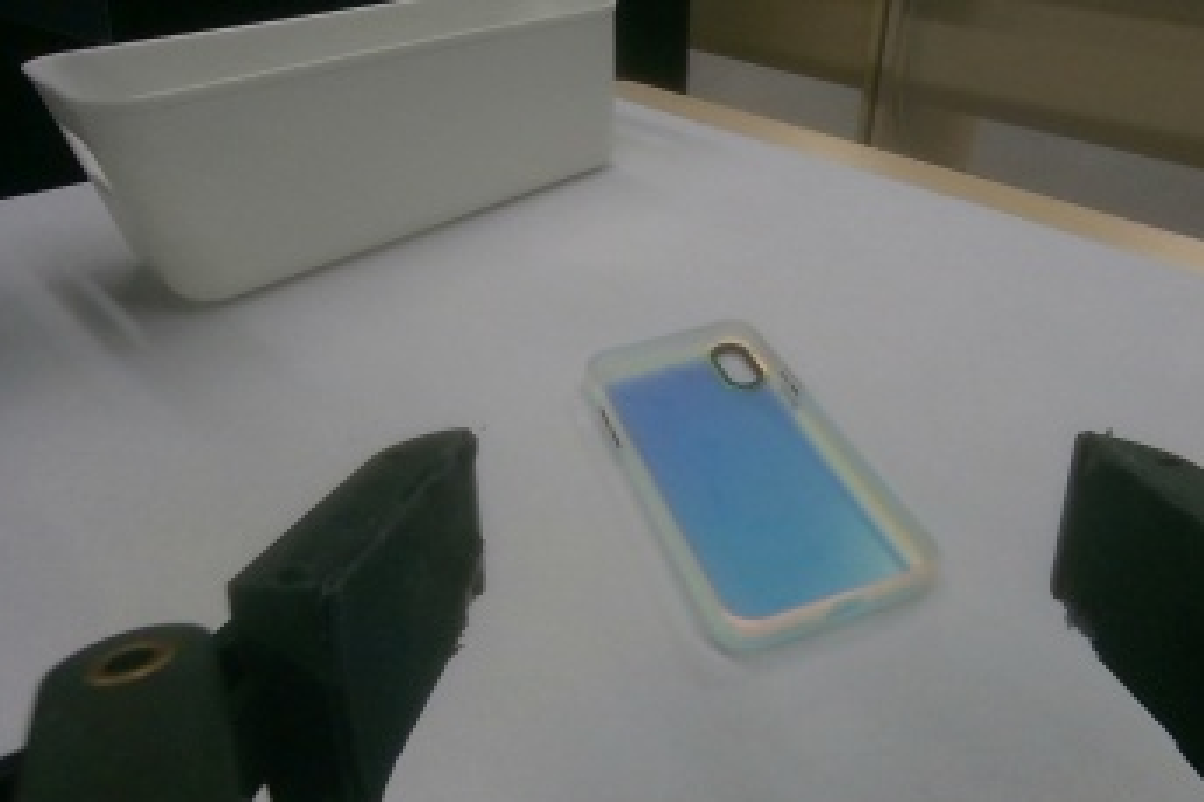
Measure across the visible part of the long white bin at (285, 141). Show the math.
Actual span ≈ 25.5 cm
Edge pixels: (96, 183), (611, 104)
Apparent span = √((611 - 96)² + (183 - 104)²) = 521 px
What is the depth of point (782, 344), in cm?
32.7
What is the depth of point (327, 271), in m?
0.373
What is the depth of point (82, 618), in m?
0.217
